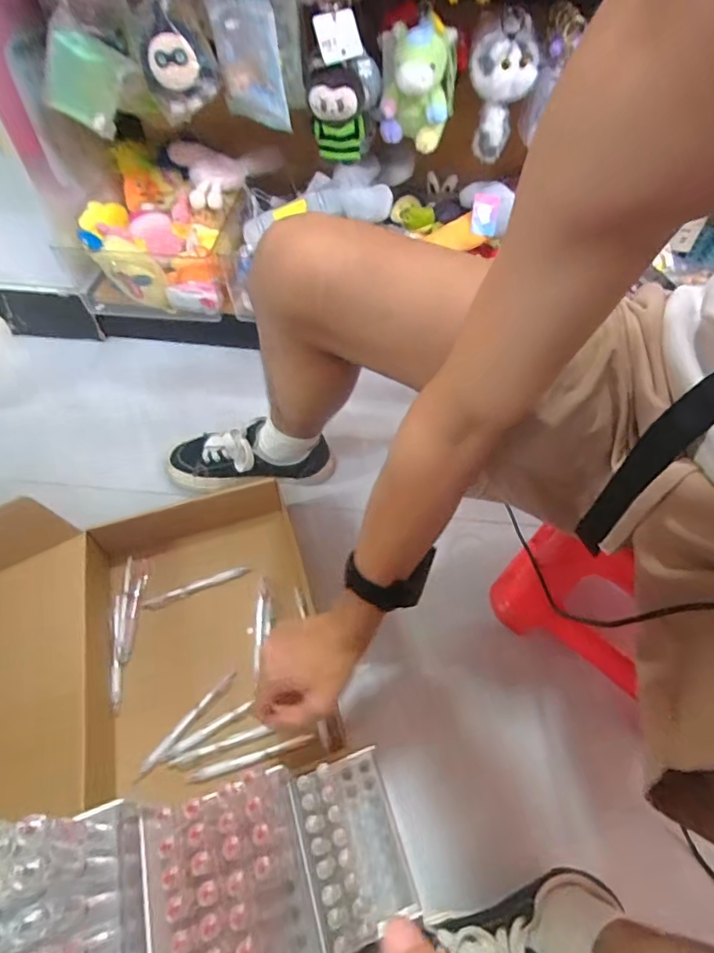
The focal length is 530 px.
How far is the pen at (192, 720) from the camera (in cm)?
62.9
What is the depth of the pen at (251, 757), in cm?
60.6
